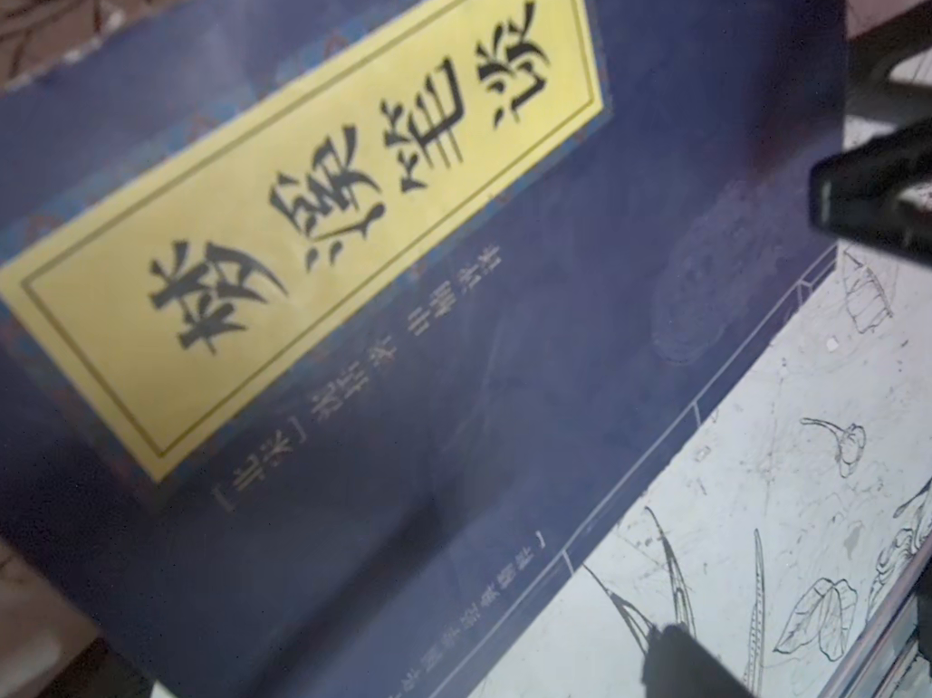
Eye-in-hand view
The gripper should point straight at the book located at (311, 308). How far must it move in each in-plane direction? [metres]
left 0.010 m / up 0.051 m
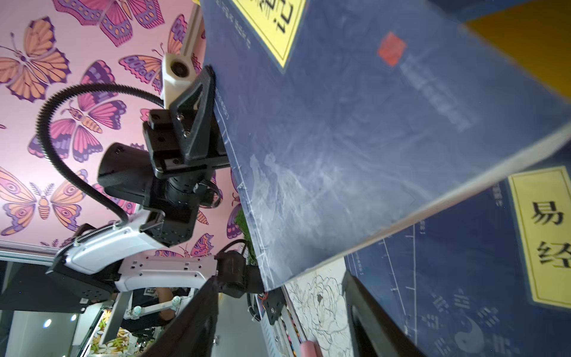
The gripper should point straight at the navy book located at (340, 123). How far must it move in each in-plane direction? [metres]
right 0.022 m / up 0.071 m
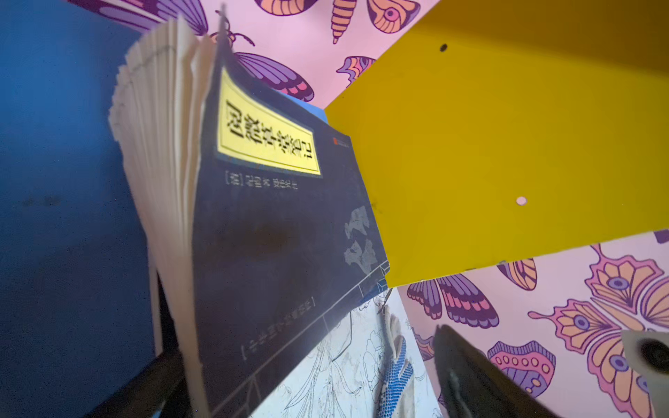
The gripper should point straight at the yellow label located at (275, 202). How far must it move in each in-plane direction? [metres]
left 0.023 m / up 0.032 m
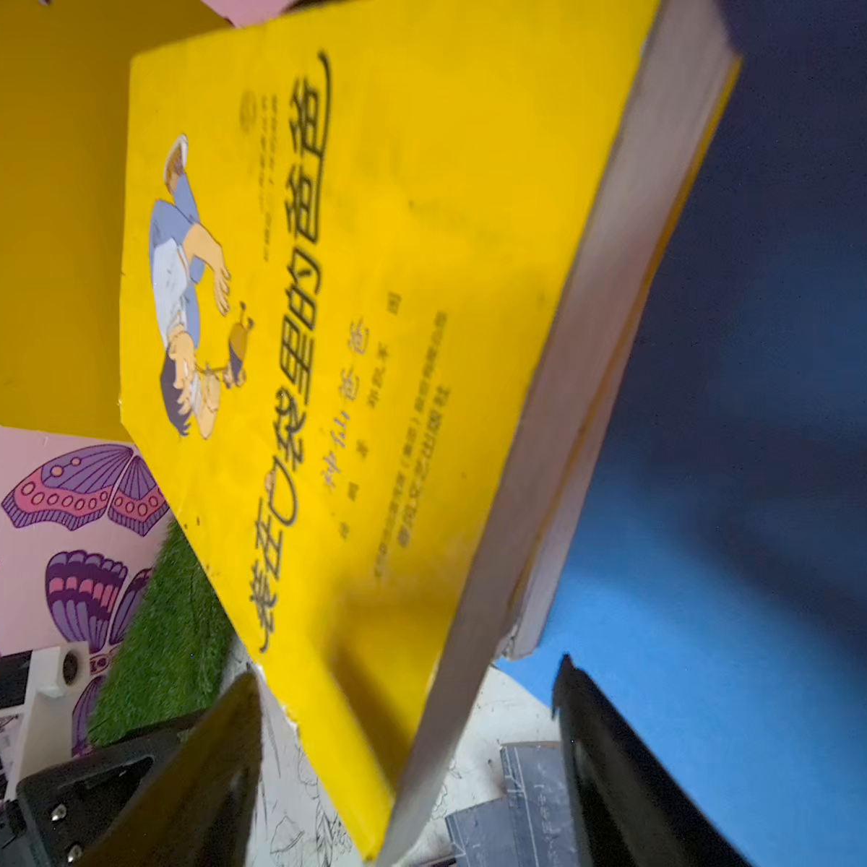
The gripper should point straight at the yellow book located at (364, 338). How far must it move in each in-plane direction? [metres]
left 0.007 m / up 0.059 m
